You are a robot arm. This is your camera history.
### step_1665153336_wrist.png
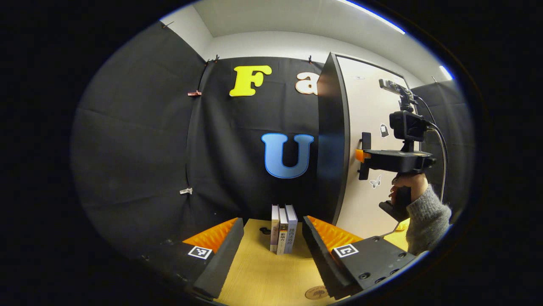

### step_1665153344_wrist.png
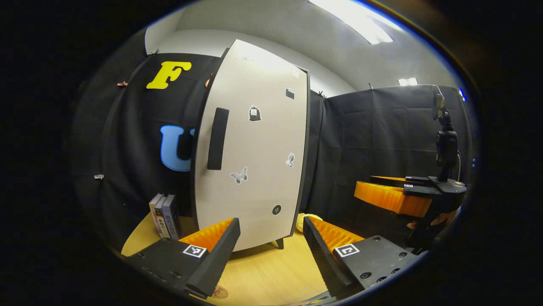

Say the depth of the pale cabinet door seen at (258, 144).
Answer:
approximately 377 mm
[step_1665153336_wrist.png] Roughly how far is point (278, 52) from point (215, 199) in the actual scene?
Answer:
approximately 1381 mm
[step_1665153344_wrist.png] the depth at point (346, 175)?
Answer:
approximately 1105 mm
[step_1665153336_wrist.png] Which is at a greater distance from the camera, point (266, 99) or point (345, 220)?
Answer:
point (266, 99)
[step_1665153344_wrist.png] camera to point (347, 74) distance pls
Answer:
approximately 1391 mm
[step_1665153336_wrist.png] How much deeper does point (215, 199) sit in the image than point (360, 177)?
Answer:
approximately 517 mm
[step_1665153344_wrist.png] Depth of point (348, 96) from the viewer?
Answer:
approximately 1129 mm
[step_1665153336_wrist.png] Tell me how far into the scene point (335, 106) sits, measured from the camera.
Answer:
approximately 408 mm
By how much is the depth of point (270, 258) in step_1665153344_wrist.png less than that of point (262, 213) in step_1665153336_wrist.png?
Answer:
405 mm
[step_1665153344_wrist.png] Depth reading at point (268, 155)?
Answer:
approximately 397 mm
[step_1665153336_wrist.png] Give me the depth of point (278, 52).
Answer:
approximately 829 mm
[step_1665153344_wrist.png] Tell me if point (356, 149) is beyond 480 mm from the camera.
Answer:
yes
